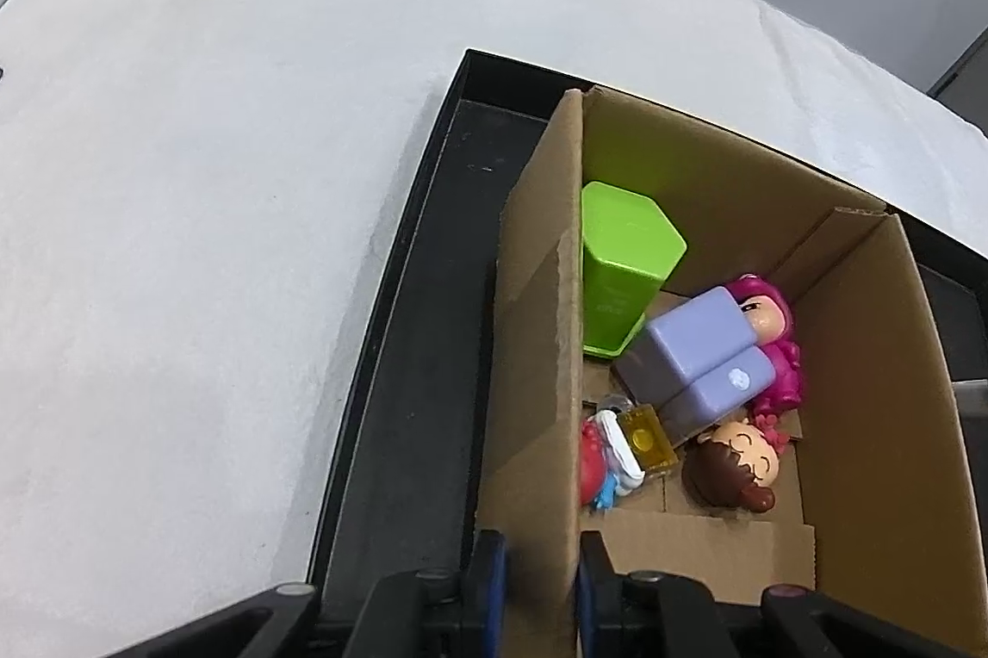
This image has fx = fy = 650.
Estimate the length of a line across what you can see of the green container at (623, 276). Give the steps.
Actual size ≈ 5.5 cm
Edge pixels: (633, 192), (633, 337)
Apparent size = 337 - 192 = 145 px
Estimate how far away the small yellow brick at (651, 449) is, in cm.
23.5
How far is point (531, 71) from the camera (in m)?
0.317
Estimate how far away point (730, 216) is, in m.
0.248
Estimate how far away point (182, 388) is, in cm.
22.3
